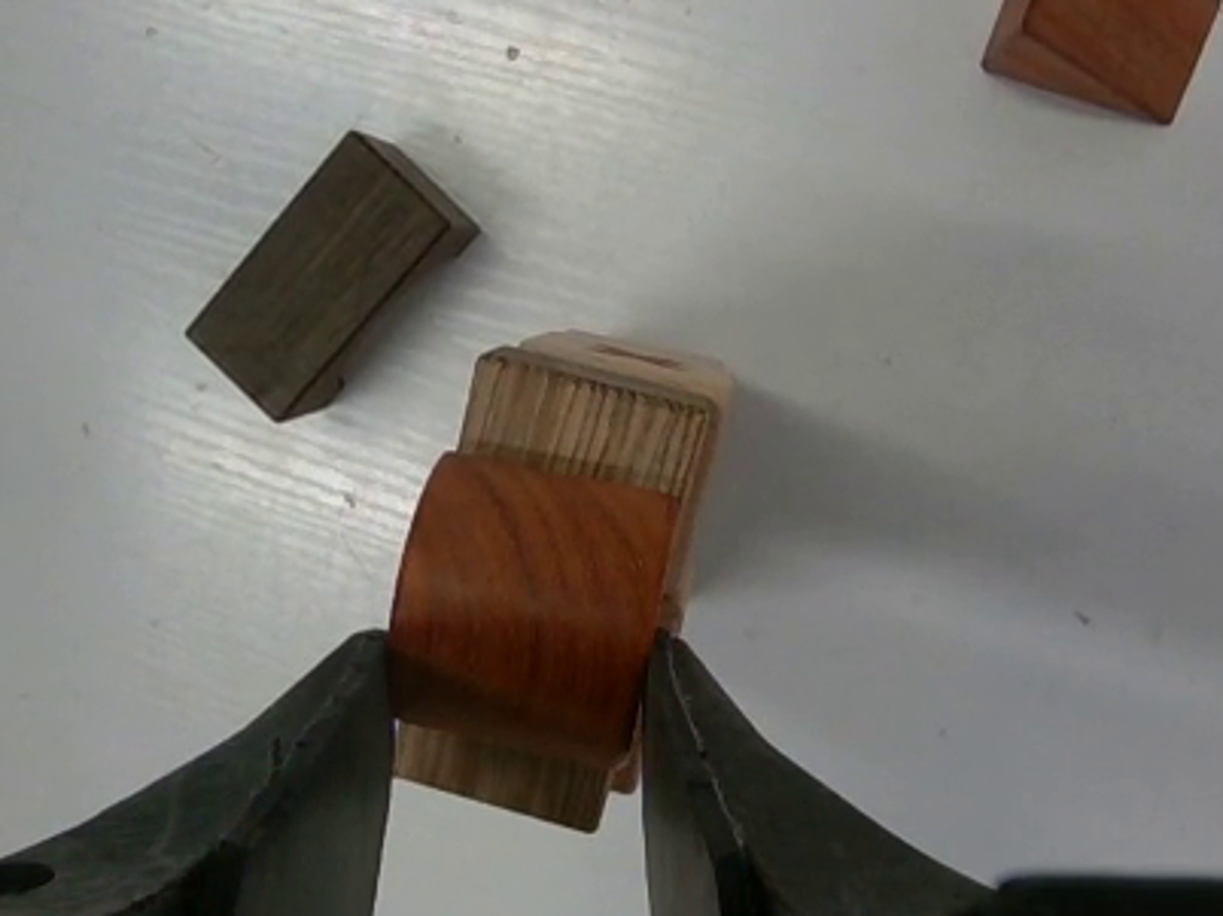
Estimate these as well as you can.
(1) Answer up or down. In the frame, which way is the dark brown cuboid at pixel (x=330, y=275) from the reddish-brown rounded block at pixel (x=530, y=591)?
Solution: Up.
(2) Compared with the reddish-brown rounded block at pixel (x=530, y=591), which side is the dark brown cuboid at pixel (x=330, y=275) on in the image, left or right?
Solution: Left.
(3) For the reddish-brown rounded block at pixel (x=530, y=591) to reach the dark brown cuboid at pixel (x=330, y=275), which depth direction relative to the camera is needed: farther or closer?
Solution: Farther.
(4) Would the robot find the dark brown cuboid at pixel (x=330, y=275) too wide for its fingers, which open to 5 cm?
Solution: Nope.
